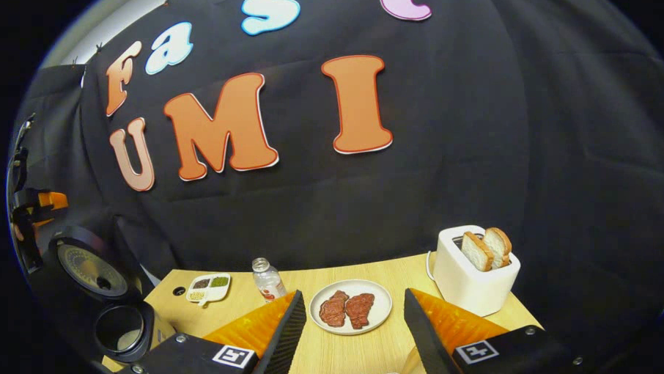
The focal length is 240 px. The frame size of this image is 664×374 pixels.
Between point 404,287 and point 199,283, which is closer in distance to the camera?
point 404,287

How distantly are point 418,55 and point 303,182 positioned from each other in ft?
1.741

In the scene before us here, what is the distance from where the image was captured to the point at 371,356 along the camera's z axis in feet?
1.131

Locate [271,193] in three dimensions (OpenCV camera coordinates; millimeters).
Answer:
(-178, 20, 678)

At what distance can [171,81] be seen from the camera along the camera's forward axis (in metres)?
0.557

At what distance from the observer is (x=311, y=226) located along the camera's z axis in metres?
0.708

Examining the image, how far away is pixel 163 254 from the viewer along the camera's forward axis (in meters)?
0.770

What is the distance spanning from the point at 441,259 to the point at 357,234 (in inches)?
11.50

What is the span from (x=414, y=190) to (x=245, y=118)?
1.768ft

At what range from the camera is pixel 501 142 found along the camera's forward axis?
0.595 m

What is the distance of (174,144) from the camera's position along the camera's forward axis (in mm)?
630

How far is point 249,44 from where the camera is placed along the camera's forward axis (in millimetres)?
535

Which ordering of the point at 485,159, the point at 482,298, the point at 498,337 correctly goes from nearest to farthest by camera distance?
the point at 498,337 → the point at 482,298 → the point at 485,159

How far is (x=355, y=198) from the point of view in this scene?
676 mm

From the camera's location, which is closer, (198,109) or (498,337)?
(498,337)

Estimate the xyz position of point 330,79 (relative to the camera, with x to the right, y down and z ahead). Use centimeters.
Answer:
(-0.7, -32.5, 57.1)

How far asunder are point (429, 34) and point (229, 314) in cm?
106.6

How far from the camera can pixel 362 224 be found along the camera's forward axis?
70.2 cm

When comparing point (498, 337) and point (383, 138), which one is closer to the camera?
point (498, 337)

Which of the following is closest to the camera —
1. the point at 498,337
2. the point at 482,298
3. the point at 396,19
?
the point at 498,337

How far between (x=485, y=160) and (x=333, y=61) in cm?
56.1

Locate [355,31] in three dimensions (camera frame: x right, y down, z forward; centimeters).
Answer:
(5.4, -49.3, 52.0)

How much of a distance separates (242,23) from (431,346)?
839mm
